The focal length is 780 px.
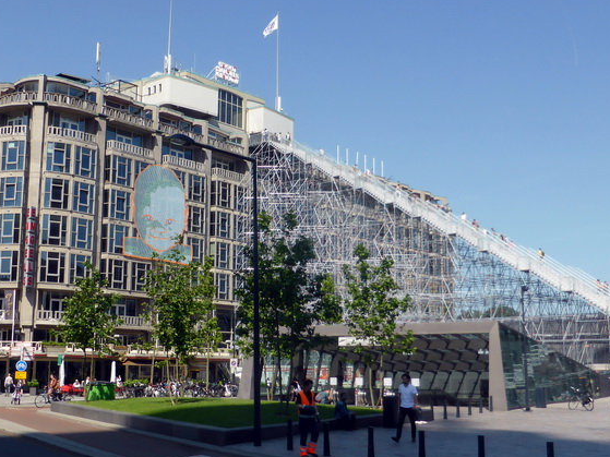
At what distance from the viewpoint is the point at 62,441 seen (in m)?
19.3

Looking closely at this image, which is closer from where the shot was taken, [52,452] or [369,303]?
[52,452]

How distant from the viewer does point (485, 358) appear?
37.6 meters

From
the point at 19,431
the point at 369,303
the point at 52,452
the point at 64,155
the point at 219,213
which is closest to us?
the point at 52,452

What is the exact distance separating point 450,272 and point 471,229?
9923 mm

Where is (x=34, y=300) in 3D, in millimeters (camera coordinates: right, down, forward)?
(-21445, 5699, 60601)

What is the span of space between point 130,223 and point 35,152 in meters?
10.2

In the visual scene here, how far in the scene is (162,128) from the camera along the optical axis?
73076mm

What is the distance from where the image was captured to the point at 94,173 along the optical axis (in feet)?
217

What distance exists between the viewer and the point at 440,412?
107 feet

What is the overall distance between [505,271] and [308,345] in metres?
31.7

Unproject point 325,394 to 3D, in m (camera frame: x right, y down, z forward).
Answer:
(1.05, 8.66, 40.74)

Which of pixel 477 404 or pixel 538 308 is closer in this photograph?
pixel 477 404

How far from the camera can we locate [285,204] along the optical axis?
6594 centimetres

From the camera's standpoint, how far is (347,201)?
6665 cm

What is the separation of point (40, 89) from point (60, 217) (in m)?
11.1

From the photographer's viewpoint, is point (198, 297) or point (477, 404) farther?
point (477, 404)

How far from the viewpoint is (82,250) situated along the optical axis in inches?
2508

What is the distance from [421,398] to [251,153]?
38.9 metres

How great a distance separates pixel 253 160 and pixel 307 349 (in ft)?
30.7

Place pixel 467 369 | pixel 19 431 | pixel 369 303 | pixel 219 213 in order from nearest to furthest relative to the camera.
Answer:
1. pixel 19 431
2. pixel 369 303
3. pixel 467 369
4. pixel 219 213

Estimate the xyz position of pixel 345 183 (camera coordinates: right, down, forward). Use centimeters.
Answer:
(336, -378, 6588)

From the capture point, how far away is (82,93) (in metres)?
67.7
